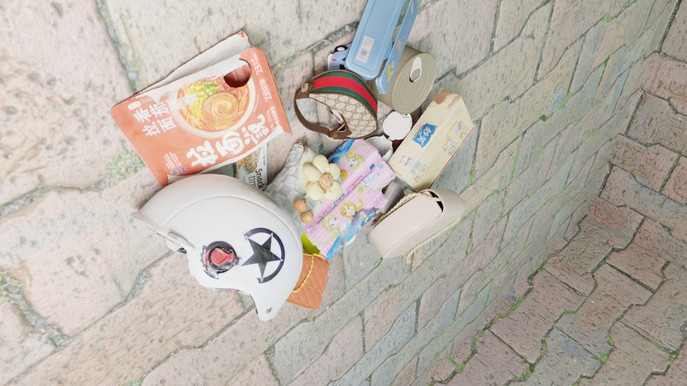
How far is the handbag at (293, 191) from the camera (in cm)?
89.8
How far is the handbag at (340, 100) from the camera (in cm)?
87.6
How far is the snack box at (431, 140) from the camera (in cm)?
108.5
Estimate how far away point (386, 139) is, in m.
1.047
